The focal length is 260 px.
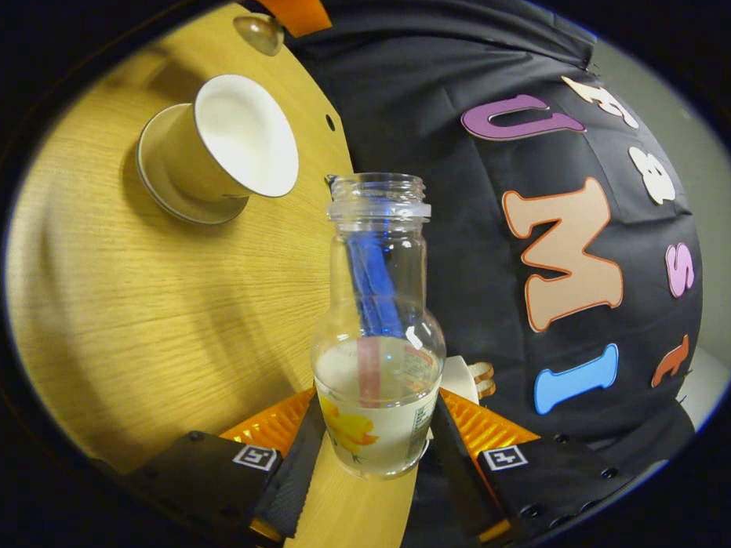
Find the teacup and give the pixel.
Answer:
(224, 146)

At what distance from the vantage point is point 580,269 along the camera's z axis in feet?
1.18

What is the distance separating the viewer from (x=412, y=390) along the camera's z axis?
0.07 meters

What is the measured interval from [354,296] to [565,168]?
57.9cm

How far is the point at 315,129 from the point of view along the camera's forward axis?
0.42m

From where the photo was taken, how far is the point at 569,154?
0.36 metres

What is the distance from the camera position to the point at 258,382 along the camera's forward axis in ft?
0.55

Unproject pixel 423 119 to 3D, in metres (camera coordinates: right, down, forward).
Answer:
(0.130, -0.422, 0.485)

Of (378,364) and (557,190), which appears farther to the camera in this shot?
(557,190)

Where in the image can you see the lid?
(259,30)

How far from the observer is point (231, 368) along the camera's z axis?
14.8 centimetres

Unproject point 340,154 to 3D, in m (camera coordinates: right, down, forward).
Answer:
(-0.059, -0.306, 0.506)

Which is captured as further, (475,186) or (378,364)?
(475,186)

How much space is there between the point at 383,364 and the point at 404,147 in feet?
1.84

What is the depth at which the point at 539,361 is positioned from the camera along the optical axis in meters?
0.39

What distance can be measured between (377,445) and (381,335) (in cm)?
5.6

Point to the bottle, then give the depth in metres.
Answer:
(378,338), 0.075 metres

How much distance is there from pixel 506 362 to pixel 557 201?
0.39 metres

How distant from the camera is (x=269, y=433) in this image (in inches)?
2.93

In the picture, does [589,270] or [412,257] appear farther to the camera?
[589,270]
